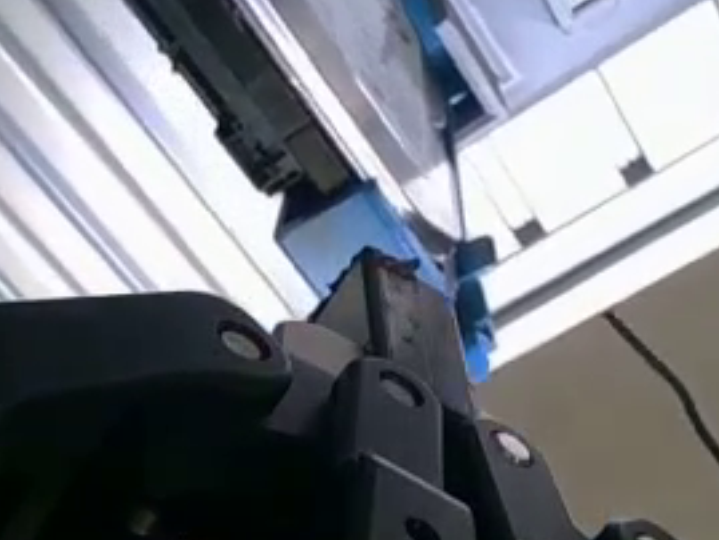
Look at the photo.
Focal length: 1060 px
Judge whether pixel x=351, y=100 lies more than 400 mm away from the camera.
no
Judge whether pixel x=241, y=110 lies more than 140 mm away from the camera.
yes
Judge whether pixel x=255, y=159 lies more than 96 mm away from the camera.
yes
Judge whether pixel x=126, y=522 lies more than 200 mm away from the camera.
no
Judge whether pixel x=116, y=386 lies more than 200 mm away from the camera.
no
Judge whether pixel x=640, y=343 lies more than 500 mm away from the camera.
yes
